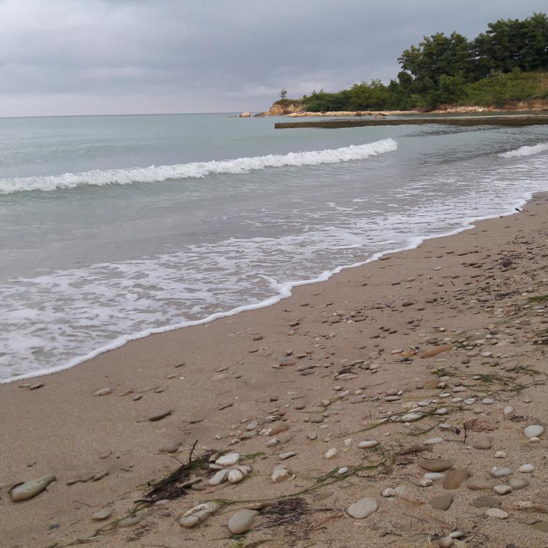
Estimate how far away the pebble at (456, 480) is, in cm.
218.8
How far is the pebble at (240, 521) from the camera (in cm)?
215.0
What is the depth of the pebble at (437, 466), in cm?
231.4
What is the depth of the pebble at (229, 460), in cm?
279.1
